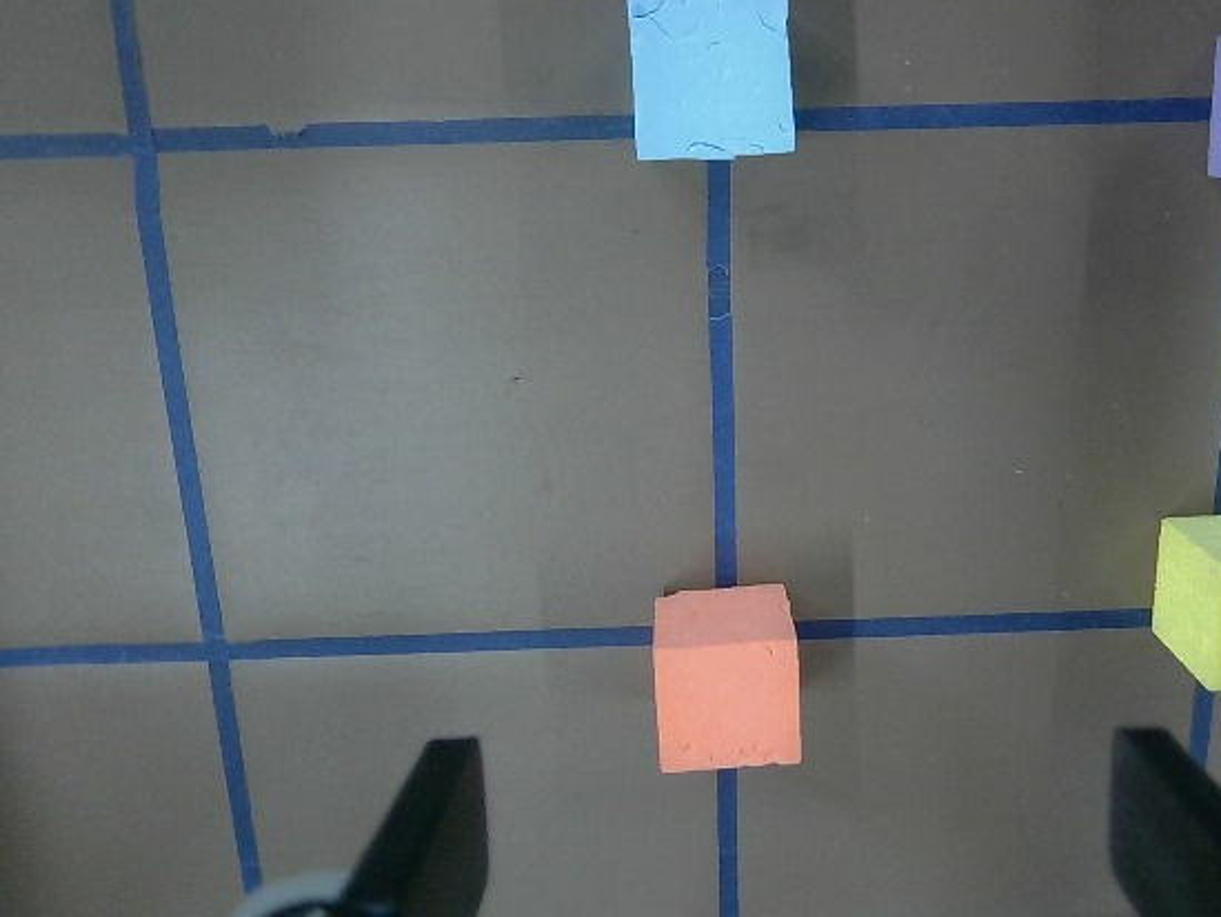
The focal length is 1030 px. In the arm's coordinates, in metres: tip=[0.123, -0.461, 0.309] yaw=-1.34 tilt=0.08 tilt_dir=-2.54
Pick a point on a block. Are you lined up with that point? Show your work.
Block: pixel (713, 94)
Going straight down, the gripper lands at: (727, 396)
Offset right in the picture ~ -0.003 m
Offset up in the picture ~ 0.125 m
Picture right, in the arm's axes = (cos(yaw), sin(yaw)) = (cos(-1.34), sin(-1.34)) = (0.229, -0.973)
Picture up, in the arm's axes = (-sin(yaw), cos(yaw)) = (0.973, 0.229)
Move = offset right * picture right + offset up * picture up = -0.003 * (0.229, -0.973) + 0.125 * (0.973, 0.229) = (0.121, 0.032) m
New position = tip + move = (0.123, -0.461) + (0.121, 0.032) = (0.244, -0.429) m
Distance to move = sqrt(0.121**2 + 0.032**2) = 0.125 m
Lined up (within 0.02 m)? 0.125 >= 0.02, so no
